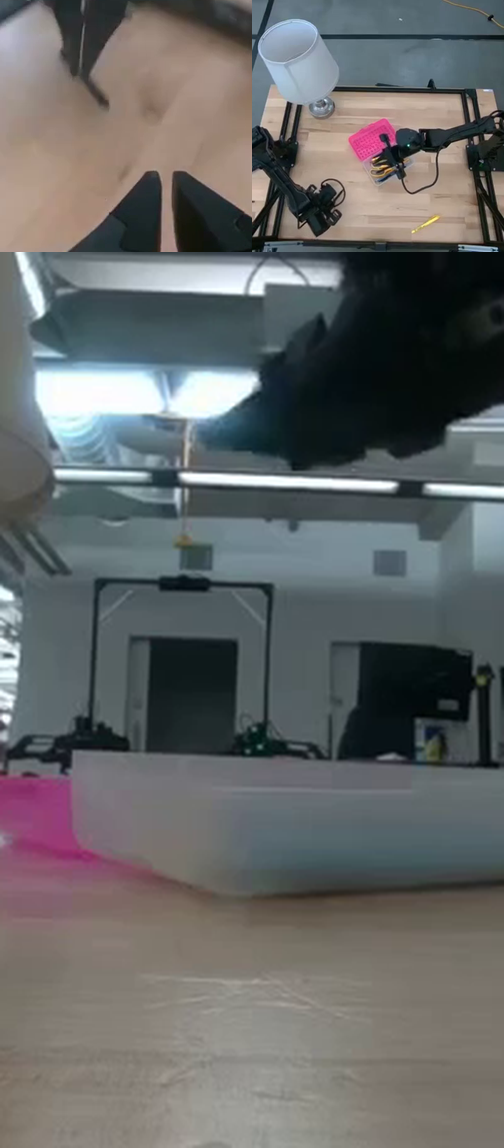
Who's closer to the camera, point (197,171) or the black pen at (92,87)? point (197,171)
If I'm looking through this camera, how far away is point (201,202)? 0.082m
Estimate how far from the lens point (200,136) is. 0.343m
does point (72,61) sit further than 0.14m away from the lens yes
At what distance from the camera does point (99,8) appear? 0.309m
Judging from the image, how far is point (197,171) from the black pen at (92,87)? 0.144m
What depth would a depth sensor at the camera report for point (61,147)? 0.307m
Find the distance between point (101,48) and the camera. 0.337m
